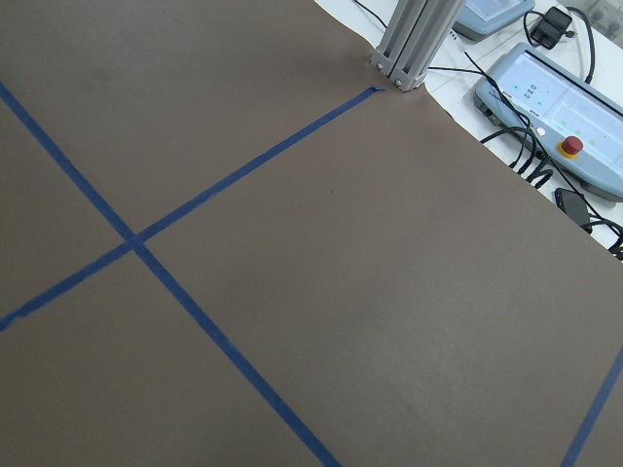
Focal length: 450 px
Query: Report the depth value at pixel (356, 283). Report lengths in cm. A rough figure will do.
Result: approx. 42 cm
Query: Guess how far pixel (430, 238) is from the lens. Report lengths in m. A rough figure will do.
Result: approx. 0.47 m
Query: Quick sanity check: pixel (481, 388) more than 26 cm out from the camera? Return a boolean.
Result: true
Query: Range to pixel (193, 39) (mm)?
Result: approx. 531 mm
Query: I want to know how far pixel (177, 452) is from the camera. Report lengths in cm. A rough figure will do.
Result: approx. 32 cm
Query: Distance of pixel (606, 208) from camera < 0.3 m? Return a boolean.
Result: false
